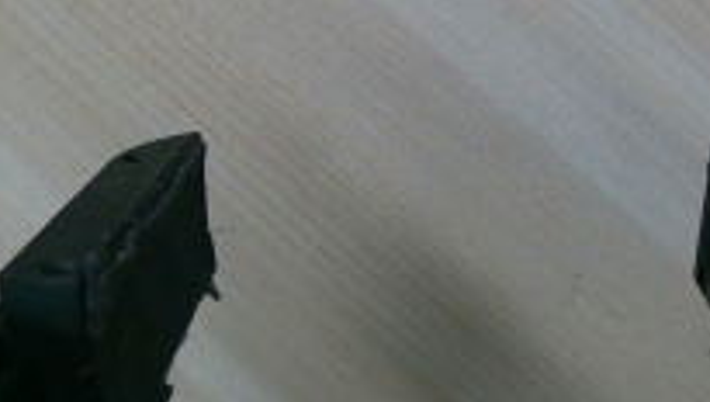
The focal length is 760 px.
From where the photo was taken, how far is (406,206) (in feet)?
0.492

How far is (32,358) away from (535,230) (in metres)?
0.103

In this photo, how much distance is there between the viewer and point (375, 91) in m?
0.154

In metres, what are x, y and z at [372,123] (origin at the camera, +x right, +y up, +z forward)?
(0.004, 0.016, 0.153)

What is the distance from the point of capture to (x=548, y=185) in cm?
15.1

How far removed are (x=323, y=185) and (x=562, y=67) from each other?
56 millimetres

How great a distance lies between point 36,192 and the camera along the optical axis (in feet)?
0.493

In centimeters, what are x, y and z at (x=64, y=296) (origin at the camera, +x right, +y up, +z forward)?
(-2.5, -0.8, 6.8)

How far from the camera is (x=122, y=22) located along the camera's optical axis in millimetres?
156

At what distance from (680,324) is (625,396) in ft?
0.059

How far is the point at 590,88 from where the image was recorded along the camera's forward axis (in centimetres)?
15.4

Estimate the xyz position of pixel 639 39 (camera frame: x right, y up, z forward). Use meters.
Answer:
(0.061, 0.034, 0.155)

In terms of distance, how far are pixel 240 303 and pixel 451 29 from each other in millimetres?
70

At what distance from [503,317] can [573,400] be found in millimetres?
20

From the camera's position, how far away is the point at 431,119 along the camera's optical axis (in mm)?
153

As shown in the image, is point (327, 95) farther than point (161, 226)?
Yes

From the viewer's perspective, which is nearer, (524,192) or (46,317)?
(46,317)

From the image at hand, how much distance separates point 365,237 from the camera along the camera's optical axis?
14.9 centimetres

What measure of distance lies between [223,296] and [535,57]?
7.9 cm

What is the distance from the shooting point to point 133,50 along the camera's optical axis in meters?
0.155

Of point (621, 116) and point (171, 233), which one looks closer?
point (171, 233)
